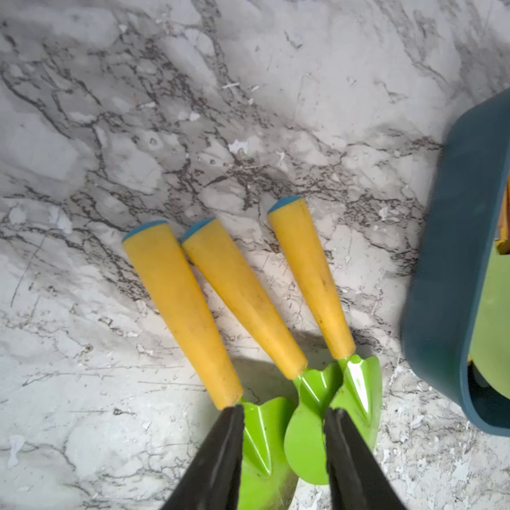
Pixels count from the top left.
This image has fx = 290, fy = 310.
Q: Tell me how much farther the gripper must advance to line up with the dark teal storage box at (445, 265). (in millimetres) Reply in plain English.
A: Only counting the approach direction, the dark teal storage box at (445, 265) is forward of the fingertip plane by 117 millimetres.
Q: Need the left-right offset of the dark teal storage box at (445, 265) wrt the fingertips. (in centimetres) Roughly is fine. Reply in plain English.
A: Centering the tool tip on the dark teal storage box at (445, 265) calls for a sideways translation of 12 centimetres right.
